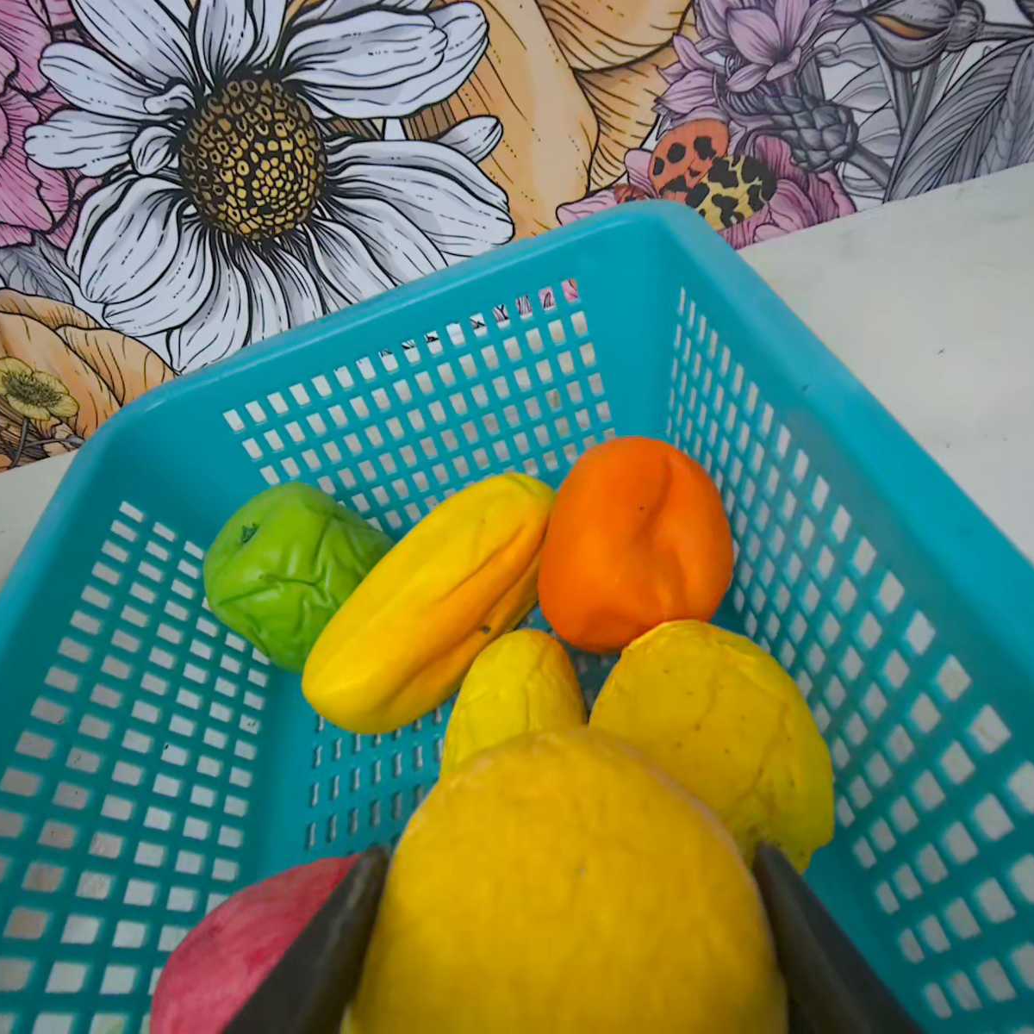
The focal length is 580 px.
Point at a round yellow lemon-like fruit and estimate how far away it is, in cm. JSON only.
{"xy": [566, 894], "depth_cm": 6.9}
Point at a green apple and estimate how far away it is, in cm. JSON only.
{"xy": [284, 568], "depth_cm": 22.3}
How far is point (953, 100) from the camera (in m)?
0.377
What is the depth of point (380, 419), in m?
0.269
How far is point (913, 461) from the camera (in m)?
0.126
